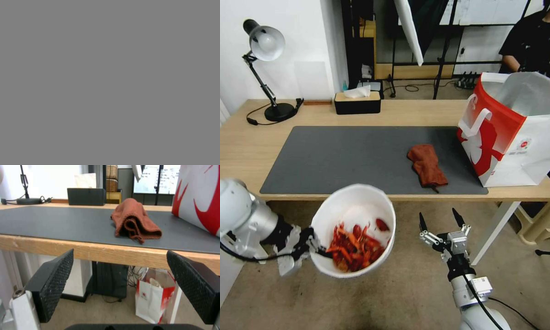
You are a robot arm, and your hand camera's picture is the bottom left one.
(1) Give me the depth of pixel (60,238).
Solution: approx. 223 millimeters
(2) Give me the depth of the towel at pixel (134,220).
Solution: approx. 209 millimeters
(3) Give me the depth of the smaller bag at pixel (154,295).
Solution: approx. 883 millimeters
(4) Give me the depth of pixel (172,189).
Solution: approx. 2243 millimeters
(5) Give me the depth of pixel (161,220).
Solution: approx. 368 millimeters
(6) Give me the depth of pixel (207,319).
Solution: approx. 73 millimeters
